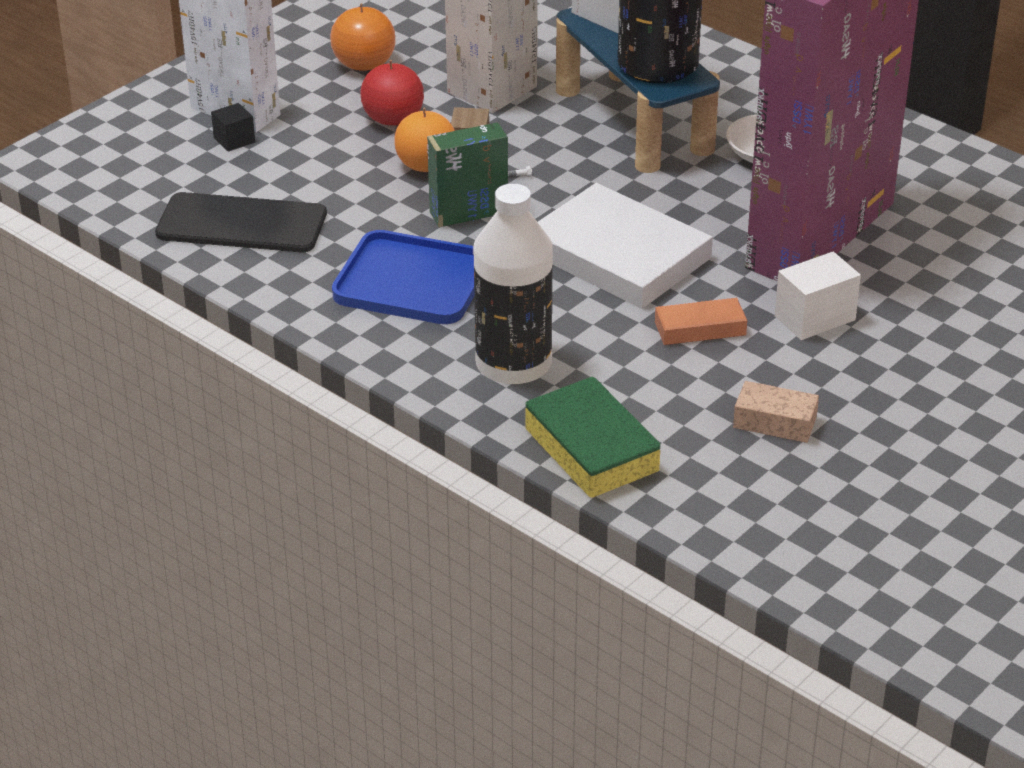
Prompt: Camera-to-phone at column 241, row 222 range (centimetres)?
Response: 218 cm

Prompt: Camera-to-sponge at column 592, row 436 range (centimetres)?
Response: 189 cm

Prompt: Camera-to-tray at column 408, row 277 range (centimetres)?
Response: 212 cm

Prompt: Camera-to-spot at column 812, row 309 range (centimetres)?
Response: 203 cm

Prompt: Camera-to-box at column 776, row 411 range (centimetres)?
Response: 193 cm

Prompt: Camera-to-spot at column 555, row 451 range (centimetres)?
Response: 191 cm

